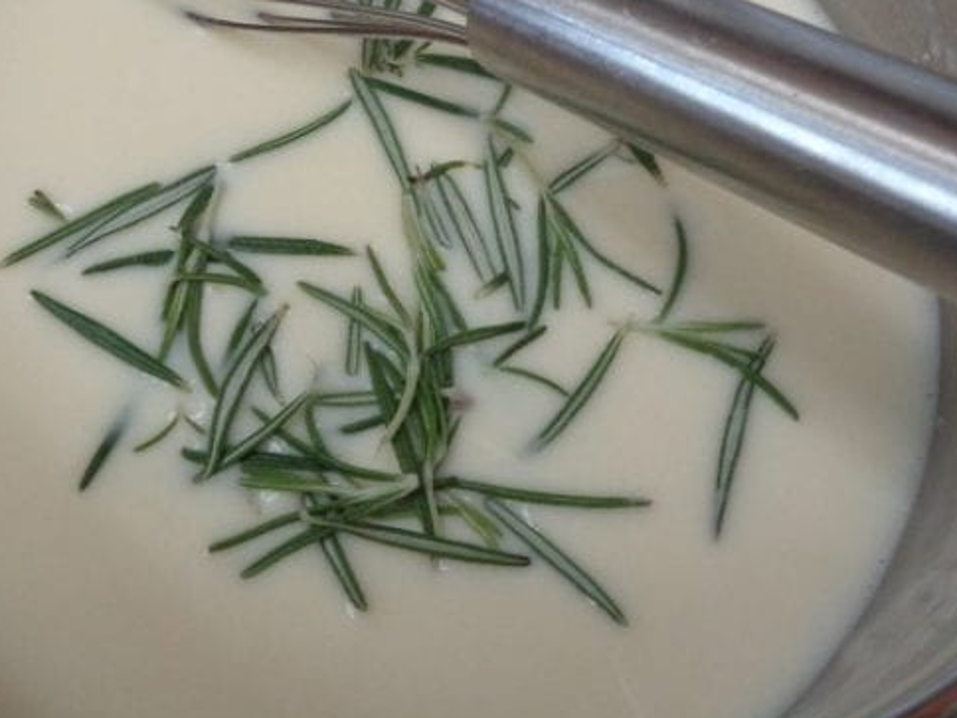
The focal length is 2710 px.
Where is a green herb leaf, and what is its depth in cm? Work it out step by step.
Pixel: (107, 341)
Opposite edges: (32, 293), (184, 386)
Span in the image = √((184 − 32)² + (386 − 293)²) = 178 px
Real span ≈ 2.3 cm
Depth = focal length × real span ÷ span in the image = 2710 × 2.3 ÷ 178 = 35.0 cm
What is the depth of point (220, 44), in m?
0.382
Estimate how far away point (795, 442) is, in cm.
35.0
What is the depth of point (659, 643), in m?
0.334
